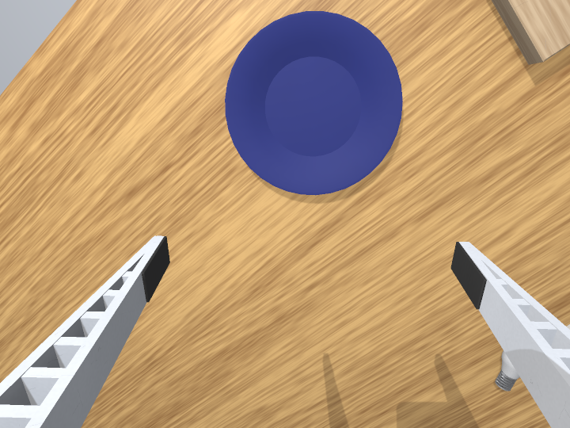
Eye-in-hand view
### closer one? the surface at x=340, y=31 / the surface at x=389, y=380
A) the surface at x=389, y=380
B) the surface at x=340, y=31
B)

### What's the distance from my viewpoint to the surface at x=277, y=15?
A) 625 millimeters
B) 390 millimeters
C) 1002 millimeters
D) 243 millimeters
B)

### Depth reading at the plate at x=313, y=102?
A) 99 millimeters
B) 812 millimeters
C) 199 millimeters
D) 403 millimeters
D)

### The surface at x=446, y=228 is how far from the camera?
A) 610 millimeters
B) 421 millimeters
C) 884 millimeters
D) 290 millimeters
B)

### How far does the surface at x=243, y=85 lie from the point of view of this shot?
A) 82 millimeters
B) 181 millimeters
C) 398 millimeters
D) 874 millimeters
C)

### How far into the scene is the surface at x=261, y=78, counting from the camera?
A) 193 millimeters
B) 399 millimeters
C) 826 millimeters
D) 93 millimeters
B)

